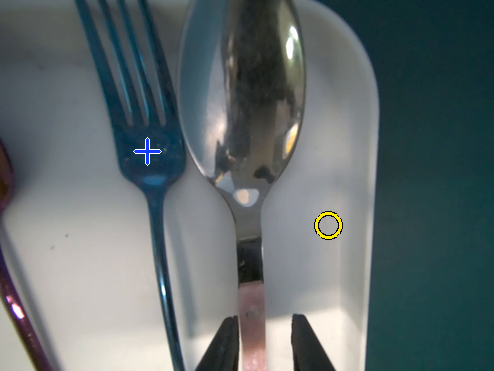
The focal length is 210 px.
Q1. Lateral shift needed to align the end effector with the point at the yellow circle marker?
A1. Right 0.031 metres.

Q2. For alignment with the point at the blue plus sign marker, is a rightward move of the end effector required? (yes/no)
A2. No.

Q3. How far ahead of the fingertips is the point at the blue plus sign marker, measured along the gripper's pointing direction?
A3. 0.015 metres.

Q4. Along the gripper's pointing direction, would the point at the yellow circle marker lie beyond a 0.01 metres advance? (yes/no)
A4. Yes.

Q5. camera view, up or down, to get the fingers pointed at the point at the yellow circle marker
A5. Up.

